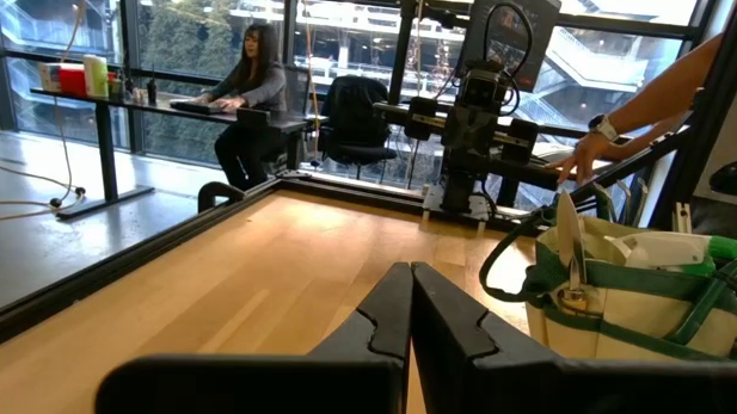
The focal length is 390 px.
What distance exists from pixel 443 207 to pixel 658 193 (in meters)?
0.390

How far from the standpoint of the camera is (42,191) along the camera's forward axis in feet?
9.827

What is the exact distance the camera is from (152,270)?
0.462 m

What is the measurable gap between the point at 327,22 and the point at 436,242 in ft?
10.133

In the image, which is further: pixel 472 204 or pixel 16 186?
pixel 16 186

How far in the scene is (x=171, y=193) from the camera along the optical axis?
3.382m

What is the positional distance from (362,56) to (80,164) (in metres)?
2.782

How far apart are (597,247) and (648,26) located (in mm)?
3731

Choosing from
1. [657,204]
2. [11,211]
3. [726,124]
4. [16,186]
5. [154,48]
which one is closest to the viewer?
[726,124]

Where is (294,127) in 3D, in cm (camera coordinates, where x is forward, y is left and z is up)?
(220.2, 41.9, 45.3)

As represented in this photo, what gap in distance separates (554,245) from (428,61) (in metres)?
2.828

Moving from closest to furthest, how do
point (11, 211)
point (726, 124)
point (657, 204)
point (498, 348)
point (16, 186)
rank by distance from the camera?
point (498, 348) < point (726, 124) < point (657, 204) < point (11, 211) < point (16, 186)

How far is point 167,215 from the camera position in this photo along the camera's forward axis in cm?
294.6

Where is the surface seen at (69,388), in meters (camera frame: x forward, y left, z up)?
(0.292, 0.227, -0.138)

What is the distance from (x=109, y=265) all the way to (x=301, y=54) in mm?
3237

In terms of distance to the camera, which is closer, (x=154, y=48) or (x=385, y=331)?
(x=385, y=331)

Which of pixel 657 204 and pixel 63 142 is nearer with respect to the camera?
pixel 657 204

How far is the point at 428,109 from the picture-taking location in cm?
58.5

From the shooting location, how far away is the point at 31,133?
389.9 cm

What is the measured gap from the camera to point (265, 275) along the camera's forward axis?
0.486 meters

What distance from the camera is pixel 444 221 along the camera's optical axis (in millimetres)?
767

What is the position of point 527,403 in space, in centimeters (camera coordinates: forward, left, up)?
(4.0, -1.7, -2.1)

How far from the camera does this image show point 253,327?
387mm
